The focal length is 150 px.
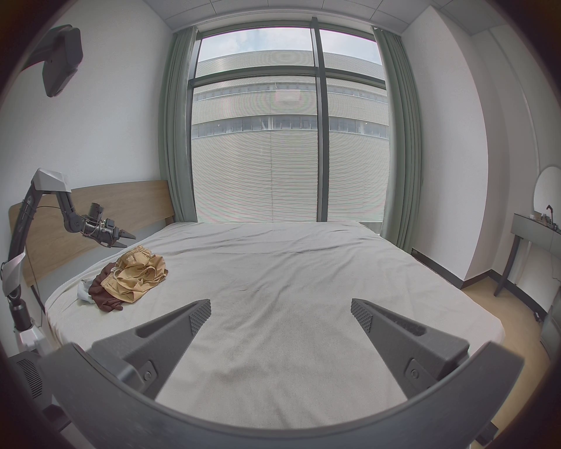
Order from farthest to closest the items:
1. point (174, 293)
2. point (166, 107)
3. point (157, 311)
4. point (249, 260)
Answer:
point (166, 107)
point (249, 260)
point (174, 293)
point (157, 311)

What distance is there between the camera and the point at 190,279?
0.579 metres

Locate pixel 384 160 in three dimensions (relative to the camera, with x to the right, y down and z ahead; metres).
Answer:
(1.114, -0.683, 1.348)

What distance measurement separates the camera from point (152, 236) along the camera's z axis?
104.5 cm

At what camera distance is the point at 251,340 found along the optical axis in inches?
13.06

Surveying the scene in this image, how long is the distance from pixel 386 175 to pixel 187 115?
2276 millimetres

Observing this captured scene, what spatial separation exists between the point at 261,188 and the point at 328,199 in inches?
27.45

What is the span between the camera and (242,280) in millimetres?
588

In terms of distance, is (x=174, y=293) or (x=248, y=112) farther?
(x=248, y=112)

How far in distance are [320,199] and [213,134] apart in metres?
1.337

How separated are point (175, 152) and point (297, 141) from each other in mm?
1261

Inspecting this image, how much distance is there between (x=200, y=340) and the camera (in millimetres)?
317

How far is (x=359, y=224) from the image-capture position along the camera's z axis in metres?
1.372

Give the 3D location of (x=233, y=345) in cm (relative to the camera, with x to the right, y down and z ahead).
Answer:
(-12.2, 31.0, 31.3)

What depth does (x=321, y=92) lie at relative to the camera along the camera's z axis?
1.171 meters

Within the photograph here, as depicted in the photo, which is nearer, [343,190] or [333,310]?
[333,310]

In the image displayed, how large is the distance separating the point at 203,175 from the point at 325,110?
1.427 m

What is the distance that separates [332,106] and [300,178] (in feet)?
2.740

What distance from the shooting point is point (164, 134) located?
1191 mm

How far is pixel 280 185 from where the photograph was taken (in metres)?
1.549

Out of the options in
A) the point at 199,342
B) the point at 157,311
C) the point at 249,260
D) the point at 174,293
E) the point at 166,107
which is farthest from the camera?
the point at 166,107

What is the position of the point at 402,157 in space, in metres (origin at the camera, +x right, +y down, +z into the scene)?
(1.240, -0.683, 1.195)
